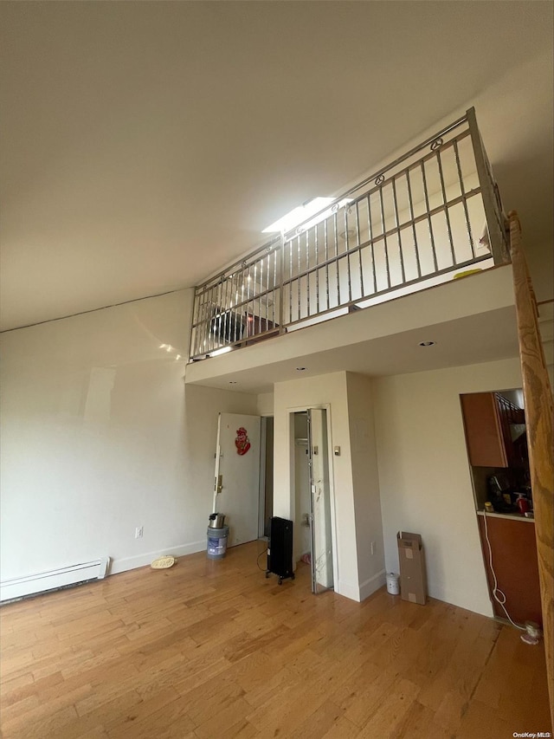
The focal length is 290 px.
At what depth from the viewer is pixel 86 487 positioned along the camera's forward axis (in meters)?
3.38

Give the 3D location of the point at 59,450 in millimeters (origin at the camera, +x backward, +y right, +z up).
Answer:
(-3242, -2462, -910)

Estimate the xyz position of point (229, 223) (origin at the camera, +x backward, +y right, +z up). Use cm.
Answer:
(-288, -47, 146)

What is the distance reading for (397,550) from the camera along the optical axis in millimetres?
3266

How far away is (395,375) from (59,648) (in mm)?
4119

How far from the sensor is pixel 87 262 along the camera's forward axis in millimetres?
2506

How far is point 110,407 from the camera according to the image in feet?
12.0

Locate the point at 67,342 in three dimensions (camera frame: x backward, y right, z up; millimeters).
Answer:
(-3461, -2523, 324)

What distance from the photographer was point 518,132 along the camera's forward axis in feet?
7.06

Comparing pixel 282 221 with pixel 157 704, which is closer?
pixel 157 704

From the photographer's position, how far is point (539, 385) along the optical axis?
0.68m

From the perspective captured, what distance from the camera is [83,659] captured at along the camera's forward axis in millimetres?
2176

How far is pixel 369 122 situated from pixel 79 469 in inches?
172

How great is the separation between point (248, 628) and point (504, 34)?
4.42m

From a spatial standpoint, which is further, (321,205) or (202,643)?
(321,205)

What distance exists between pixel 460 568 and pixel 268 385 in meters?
3.09

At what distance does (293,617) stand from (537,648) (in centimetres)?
197

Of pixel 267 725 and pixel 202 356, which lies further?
pixel 202 356

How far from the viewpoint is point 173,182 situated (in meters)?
1.99

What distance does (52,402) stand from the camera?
3.27 meters

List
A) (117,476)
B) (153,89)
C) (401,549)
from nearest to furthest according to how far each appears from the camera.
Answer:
(153,89) → (401,549) → (117,476)

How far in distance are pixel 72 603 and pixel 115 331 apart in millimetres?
3025

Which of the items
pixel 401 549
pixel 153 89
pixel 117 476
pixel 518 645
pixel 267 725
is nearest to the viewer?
pixel 153 89
